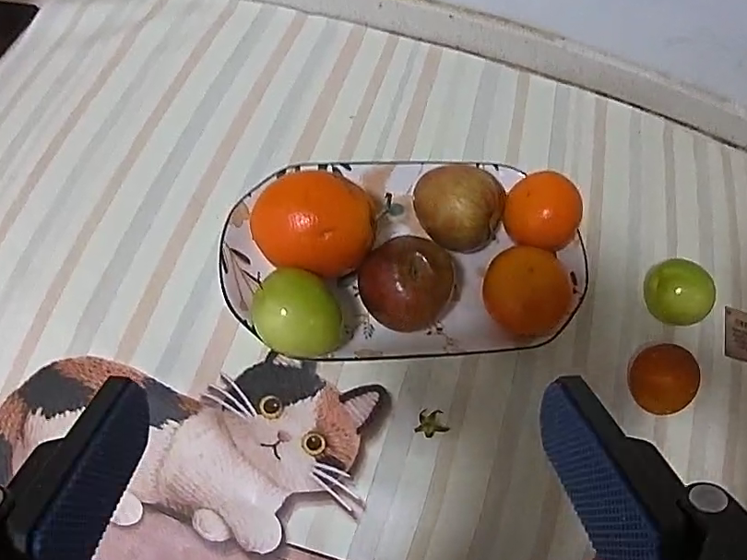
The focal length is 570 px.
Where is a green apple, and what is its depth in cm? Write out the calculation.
Position in the image: (297, 312)
Endpoints: (251, 302), (344, 325)
Apparent span = √((344 − 251)² + (325 − 302)²) = 96 px
Physical span ≈ 6.0 cm
Distance = focal length × physical span ÷ apparent span = 570 × 6.0 ÷ 96 = 35.6 cm
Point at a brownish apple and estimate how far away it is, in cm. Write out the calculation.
Position in the image: (456, 207)
Endpoints: (412, 200), (503, 215)
Apparent span = √((503 − 412)² + (215 − 200)²) = 92 px
Physical span ≈ 6.6 cm
Distance = focal length × physical span ÷ apparent span = 570 × 6.6 ÷ 92 = 40.9 cm
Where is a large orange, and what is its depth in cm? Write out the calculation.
Position in the image: (312, 221)
Endpoints: (251, 206), (373, 236)
Apparent span = √((373 − 251)² + (236 − 206)²) = 126 px
Physical span ≈ 8.2 cm
Distance = focal length × physical span ÷ apparent span = 570 × 8.2 ÷ 126 = 37.1 cm
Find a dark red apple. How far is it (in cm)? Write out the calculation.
Position in the image: (407, 284)
Endpoints: (366, 256), (447, 310)
Apparent span = √((447 − 366)² + (310 − 256)²) = 97 px
Physical span ≈ 6.4 cm
Distance = focal length × physical span ÷ apparent span = 570 × 6.4 ÷ 97 = 37.6 cm
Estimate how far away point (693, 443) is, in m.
0.363
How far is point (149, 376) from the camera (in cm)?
37.8
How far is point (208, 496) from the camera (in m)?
0.339
